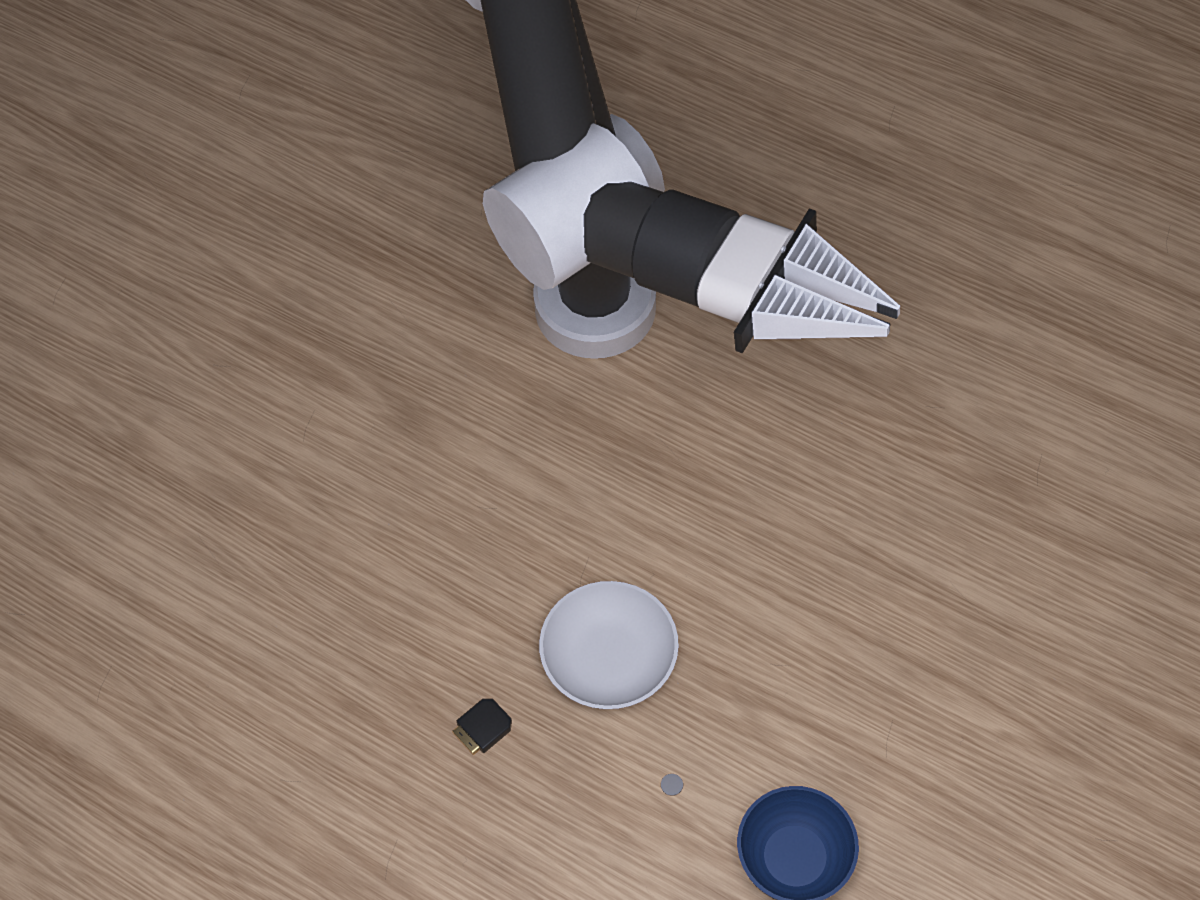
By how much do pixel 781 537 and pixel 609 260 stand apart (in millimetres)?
372

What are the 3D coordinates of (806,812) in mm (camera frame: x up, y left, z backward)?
(-282, -161, -1419)

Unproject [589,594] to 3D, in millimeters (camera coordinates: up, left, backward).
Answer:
(-119, 9, -1508)

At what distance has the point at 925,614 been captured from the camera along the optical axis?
4.967 feet

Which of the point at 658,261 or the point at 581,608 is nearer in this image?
the point at 658,261

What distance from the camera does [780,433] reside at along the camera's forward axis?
160.4 centimetres

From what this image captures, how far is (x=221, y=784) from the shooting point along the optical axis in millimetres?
1454

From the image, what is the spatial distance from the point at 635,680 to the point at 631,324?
330 mm

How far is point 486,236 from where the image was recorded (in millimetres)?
1719

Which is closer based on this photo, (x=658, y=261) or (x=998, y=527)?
(x=658, y=261)

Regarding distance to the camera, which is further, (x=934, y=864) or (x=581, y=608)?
(x=581, y=608)

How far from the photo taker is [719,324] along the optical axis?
5.458 feet

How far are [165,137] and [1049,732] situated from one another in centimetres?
100.5

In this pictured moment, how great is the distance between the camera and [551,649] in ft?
4.885

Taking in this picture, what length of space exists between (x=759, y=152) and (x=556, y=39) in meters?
0.487

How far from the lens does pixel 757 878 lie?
138.8 cm

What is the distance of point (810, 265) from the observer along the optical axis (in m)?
1.251

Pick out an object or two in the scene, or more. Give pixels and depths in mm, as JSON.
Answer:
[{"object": "plug", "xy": [482, 726], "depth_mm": 1462}]
